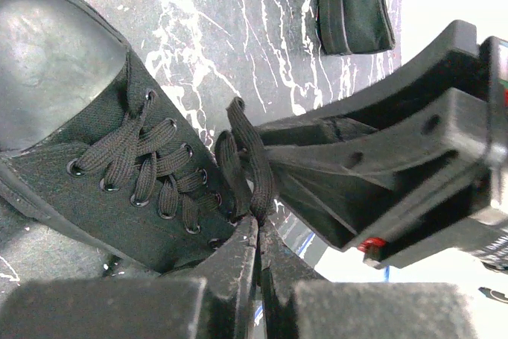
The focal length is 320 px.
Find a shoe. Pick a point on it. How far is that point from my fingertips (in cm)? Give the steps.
Where the fingertips would meet: at (257, 220), depth ≈ 14.9 cm
Shoe: at (74, 134), depth ≈ 13.5 cm
Ahead = object depth - fingertip depth = 13.5 - 14.9 = -1.4 cm
Right of the fingertips ≈ -7.7 cm
Down from the fingertips ≈ -3.8 cm
Total distance = √(ahead² + right² + down²) = √((-1.4)² + (-7.7)² + (-3.8)²) = 8.7 cm
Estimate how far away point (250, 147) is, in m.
0.161
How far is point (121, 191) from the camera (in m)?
0.156
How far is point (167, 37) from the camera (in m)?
0.206
